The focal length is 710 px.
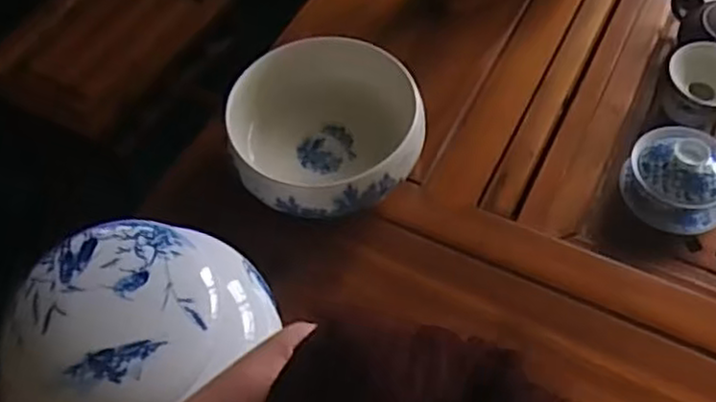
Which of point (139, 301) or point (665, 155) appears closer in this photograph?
point (139, 301)

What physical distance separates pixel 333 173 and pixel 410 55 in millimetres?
183

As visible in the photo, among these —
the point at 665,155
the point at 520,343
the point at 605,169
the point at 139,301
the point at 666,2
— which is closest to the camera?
the point at 139,301

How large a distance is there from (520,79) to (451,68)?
0.08 meters

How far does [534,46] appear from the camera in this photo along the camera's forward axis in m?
0.80

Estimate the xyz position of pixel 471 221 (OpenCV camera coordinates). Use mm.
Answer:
(110, 19, 692)

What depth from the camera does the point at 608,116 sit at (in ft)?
2.58

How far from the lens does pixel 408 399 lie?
32.3 centimetres

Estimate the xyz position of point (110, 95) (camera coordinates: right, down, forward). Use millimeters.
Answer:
(-456, -195, 1311)

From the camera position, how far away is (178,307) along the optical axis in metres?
0.45

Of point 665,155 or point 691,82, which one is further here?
point 691,82

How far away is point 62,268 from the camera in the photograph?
0.47m

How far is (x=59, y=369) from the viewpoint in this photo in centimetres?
43.4

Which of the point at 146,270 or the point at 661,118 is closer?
the point at 146,270

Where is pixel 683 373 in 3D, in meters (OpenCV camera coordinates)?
(0.257, 0.136, 0.565)

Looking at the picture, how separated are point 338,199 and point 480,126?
0.657 ft

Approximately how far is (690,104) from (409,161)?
1.041 feet

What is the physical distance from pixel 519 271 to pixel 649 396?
0.15 m

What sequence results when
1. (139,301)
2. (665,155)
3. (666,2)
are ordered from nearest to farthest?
1. (139,301)
2. (665,155)
3. (666,2)

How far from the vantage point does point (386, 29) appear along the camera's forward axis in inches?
32.64

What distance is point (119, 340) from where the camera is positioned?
1.452 ft

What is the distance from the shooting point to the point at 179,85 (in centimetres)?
132.7

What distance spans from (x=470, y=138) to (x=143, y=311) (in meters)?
0.41
